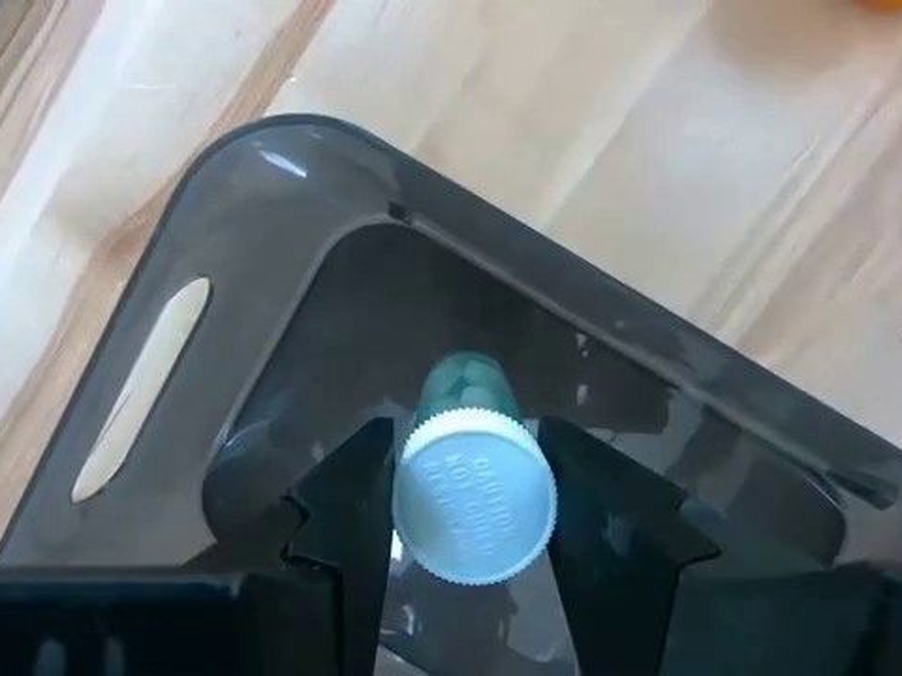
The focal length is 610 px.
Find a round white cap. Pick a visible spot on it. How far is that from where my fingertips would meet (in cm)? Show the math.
Where the fingertips would meet: at (473, 449), depth: about 11.0 cm
Round white cap: at (474, 485), depth: about 8.8 cm
Forward = object depth - fingertip depth = 8.8 - 11.0 = -2.2 cm
Right of the fingertips: about -0.2 cm
Down from the fingertips: about 0.2 cm
Total distance = sqrt(forward^2 + right^2 + down^2) = sqrt((-2.2)^2 + (-0.2)^2 + 0.2^2) = 2.2 cm
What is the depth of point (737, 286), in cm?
17.6
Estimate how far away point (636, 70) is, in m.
0.173
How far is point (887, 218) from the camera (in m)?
0.170
